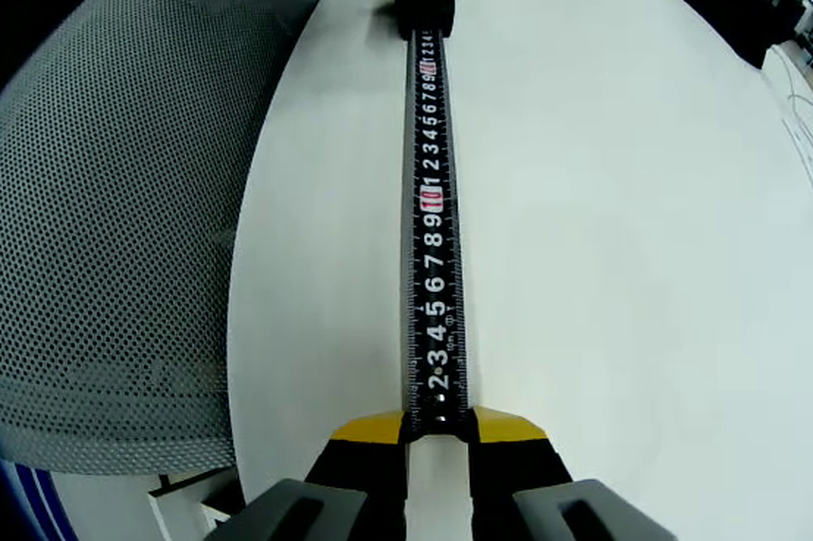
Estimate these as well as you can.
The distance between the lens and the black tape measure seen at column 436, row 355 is 5 inches.
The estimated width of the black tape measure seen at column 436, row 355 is 1 inch.
